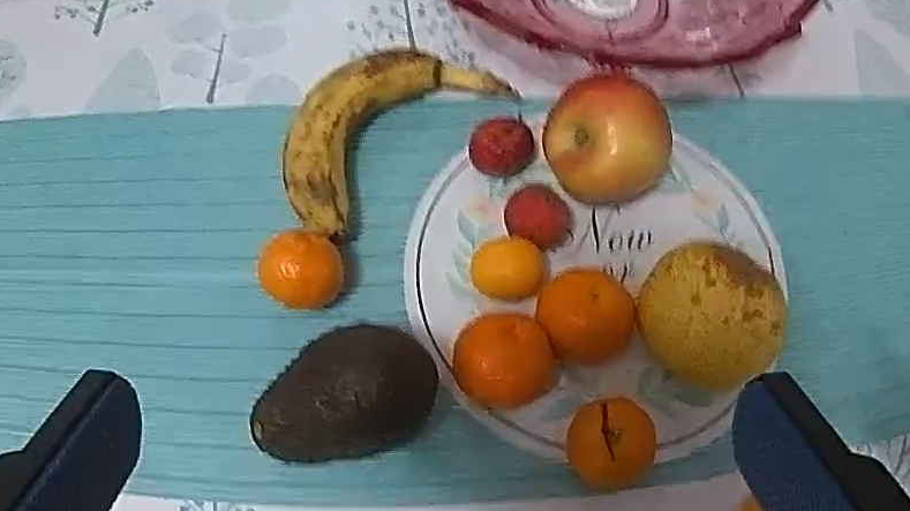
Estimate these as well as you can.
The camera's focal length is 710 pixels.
- Suppose a sheet of paper hides the photo's left half. Would most of the banana be hidden?
- yes
- Is a right pan the correct fix for the banana being off-centre?
- no
- If a waterline drawn on the image rose steadily from its bottom edge, which of the avocado or the banana would it reach first?
- the avocado
